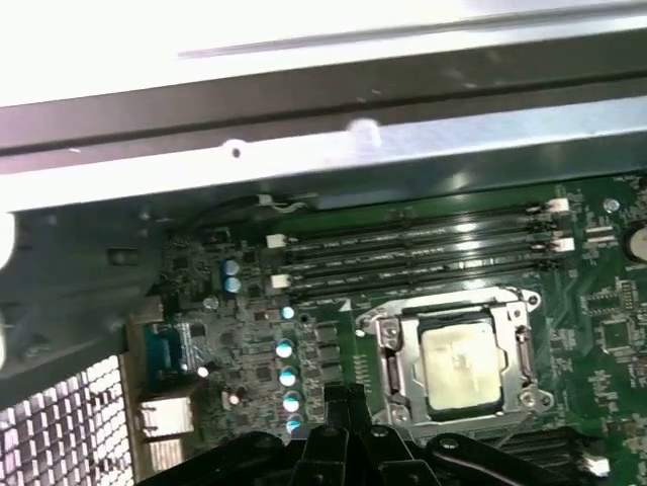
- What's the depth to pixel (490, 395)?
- Approximately 21.2 centimetres
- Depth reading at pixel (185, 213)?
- Approximately 16.3 centimetres
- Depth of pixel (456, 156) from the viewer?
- Approximately 7.3 centimetres
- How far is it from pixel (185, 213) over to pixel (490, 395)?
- Approximately 17.9 centimetres
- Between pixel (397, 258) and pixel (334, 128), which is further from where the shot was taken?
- Pixel (397, 258)
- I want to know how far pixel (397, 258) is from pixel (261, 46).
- Approximately 16.3 centimetres
